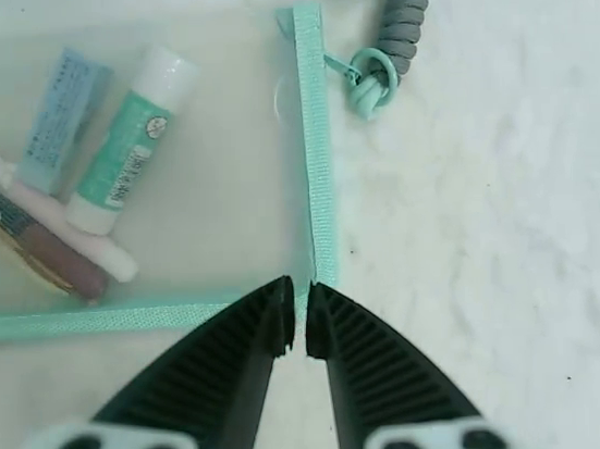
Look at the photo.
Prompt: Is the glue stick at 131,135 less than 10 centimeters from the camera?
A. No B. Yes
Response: A. No

